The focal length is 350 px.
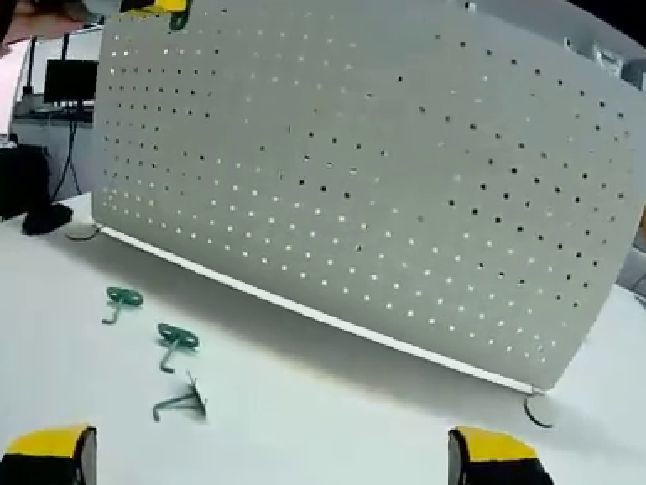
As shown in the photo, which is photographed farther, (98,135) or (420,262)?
(98,135)

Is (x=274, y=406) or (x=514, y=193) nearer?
(x=274, y=406)

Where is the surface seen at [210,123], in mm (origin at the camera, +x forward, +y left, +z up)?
(382, 126, 141)

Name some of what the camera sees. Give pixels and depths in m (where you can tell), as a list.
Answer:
- grey wire hook [187, 398]
- green hook [182, 19]: 0.242 m
- white perforated pegboard [380, 173]: 0.347 m

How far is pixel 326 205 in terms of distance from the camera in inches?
14.71

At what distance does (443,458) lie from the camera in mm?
258

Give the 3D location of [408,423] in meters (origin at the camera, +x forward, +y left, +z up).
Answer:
(0.292, -0.085, -0.164)

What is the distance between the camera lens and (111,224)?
48.3cm

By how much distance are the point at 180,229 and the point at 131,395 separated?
0.250 metres

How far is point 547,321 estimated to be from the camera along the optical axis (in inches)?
13.11

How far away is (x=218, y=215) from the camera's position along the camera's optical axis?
0.417 m

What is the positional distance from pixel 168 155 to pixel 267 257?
7.23 inches

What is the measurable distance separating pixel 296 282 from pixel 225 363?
13.5 cm

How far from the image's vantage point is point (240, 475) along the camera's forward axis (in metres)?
0.208

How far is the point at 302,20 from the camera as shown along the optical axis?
0.316 metres

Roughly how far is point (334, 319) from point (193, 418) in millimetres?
214

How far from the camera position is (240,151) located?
382 mm

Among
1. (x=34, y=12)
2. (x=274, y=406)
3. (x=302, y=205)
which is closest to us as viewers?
(x=34, y=12)
